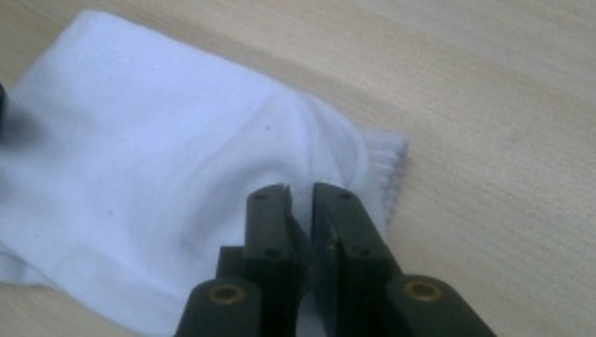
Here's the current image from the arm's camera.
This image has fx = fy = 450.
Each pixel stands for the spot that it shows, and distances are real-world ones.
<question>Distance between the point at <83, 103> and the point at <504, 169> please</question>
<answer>Approx. 124 millimeters</answer>
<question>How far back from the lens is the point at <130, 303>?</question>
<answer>Approx. 118 millimeters</answer>
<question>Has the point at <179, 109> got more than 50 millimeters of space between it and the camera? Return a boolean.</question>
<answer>True</answer>
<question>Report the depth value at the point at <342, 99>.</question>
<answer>Approx. 142 millimeters</answer>
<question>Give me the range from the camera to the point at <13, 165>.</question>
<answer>Approx. 137 millimeters</answer>
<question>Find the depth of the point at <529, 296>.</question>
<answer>Approx. 120 millimeters</answer>
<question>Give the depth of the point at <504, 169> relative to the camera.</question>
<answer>Approx. 127 millimeters</answer>
